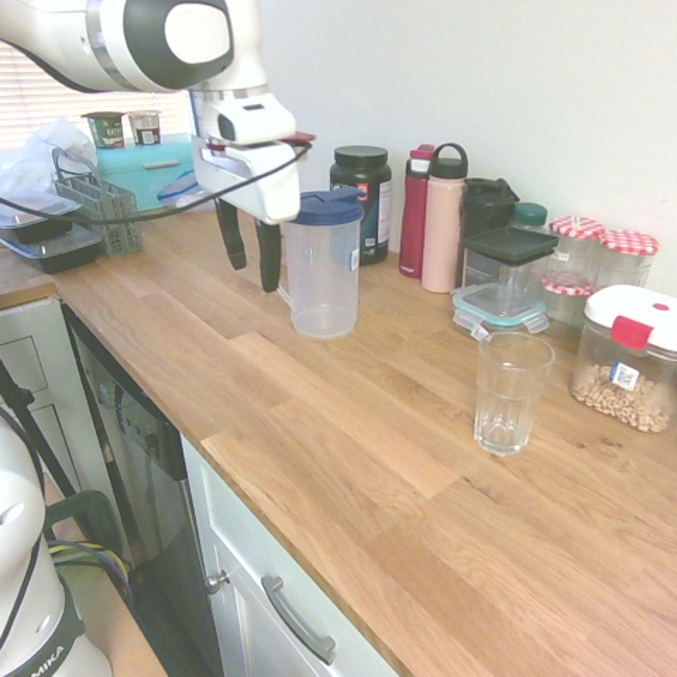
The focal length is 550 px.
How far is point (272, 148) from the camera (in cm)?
54.7
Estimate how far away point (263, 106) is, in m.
0.558
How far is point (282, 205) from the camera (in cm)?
56.3
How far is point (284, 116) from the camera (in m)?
0.550
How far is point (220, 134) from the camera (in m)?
0.550
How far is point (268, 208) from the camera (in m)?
0.556
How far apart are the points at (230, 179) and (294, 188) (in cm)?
9.0
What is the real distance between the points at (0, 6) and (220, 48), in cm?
17.0
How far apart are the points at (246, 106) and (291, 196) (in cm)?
9.8
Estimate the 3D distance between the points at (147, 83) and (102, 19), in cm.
5.5
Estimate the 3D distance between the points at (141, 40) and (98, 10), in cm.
4.9
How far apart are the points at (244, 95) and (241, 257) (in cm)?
21.8
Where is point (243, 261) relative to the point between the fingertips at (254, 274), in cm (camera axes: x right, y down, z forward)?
-2.0, -2.0, 2.9
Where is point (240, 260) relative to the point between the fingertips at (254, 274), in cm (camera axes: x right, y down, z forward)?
-2.3, -2.1, 2.6
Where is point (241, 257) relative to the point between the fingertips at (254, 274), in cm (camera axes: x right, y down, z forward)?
-2.1, -2.5, 2.5
